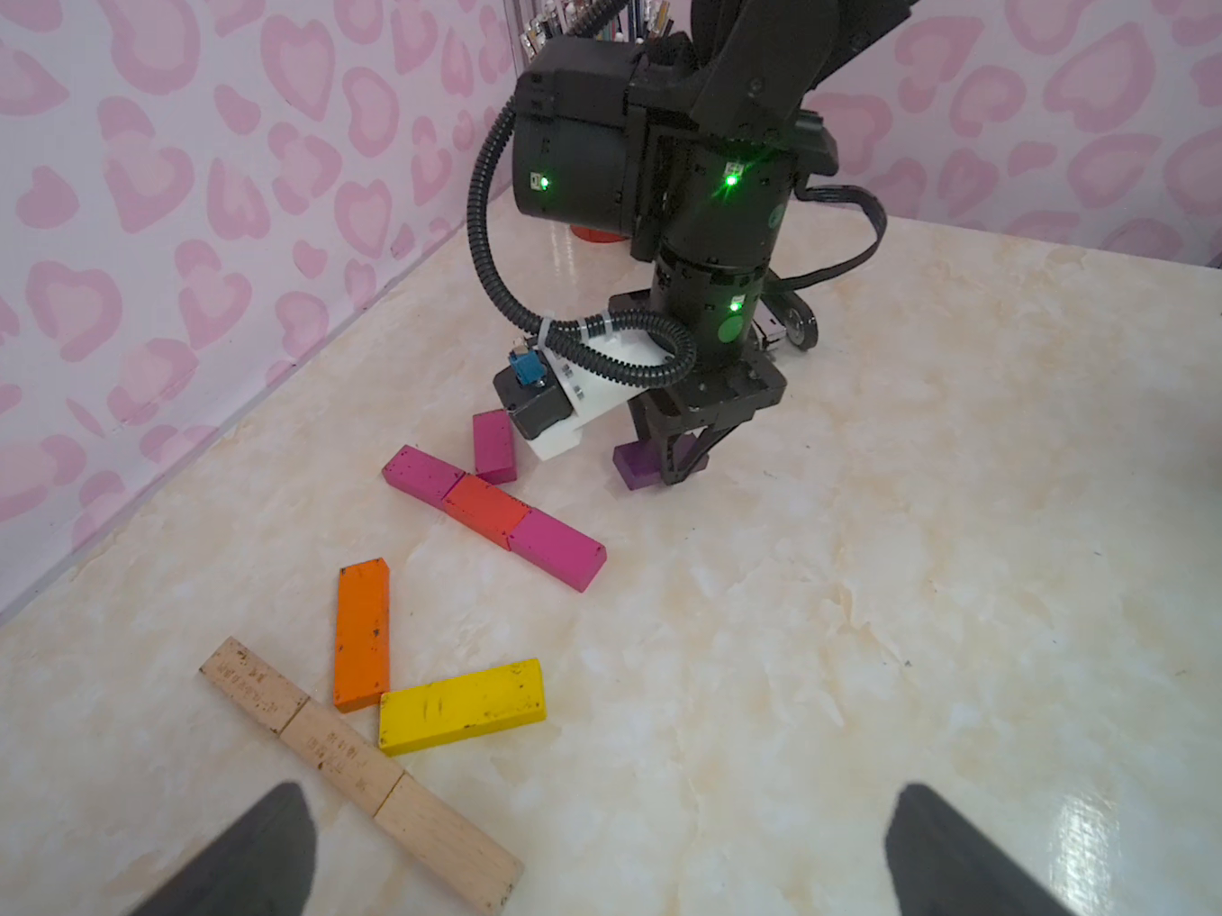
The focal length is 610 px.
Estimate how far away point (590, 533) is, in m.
0.411
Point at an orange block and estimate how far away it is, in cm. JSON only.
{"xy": [363, 636], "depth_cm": 36.7}
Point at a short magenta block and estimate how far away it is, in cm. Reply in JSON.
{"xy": [493, 444], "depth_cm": 45.3}
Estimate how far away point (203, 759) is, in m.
0.346
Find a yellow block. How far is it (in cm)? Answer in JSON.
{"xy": [461, 703], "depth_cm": 33.4}
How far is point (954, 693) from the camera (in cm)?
32.1
